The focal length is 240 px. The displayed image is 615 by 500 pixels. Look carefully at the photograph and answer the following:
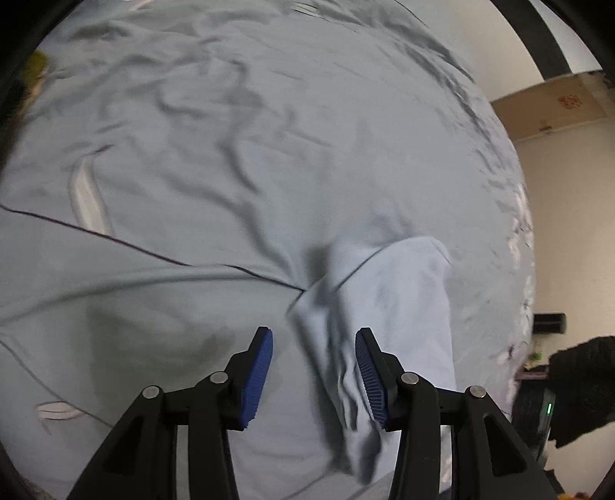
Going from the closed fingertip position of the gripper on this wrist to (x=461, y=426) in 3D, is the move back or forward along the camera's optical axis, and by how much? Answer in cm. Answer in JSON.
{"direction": "back", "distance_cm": 7.7}

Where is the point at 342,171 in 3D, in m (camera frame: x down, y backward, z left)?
(-0.081, -0.186, -0.028)

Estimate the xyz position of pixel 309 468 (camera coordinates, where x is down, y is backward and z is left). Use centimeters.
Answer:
(19.4, -16.6, -0.1)

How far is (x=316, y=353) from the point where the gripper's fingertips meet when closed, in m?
0.054

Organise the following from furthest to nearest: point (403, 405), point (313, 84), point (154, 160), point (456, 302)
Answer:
point (456, 302), point (313, 84), point (154, 160), point (403, 405)

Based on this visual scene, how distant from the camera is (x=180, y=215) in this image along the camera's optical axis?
0.139 m

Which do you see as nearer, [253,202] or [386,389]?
[386,389]

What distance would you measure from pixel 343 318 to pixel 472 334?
0.259 metres

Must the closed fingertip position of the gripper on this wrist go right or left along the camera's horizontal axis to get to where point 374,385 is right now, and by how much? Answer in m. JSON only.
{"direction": "right", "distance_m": 0.026}

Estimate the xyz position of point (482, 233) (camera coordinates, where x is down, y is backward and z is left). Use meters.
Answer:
(-0.057, -0.311, -0.289)

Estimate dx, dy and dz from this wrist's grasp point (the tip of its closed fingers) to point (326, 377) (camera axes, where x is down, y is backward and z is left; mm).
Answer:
(53, -43, -15)

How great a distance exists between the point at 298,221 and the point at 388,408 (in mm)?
137

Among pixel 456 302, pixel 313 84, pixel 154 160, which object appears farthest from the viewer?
pixel 456 302

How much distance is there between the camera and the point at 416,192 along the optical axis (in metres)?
0.226

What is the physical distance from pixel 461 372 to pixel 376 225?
274 millimetres

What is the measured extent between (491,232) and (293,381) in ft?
1.351

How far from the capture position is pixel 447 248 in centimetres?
24.9

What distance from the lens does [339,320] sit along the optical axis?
0.175 meters

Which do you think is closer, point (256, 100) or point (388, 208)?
point (256, 100)

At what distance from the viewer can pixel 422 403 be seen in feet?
0.200

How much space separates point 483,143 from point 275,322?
0.501 meters

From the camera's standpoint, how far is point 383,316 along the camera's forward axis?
19.2 centimetres

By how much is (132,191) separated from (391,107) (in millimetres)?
273

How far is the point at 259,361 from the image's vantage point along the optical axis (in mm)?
92

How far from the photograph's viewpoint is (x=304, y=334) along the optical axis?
0.173 metres

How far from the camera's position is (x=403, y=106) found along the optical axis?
0.740 ft

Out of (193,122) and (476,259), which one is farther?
(476,259)
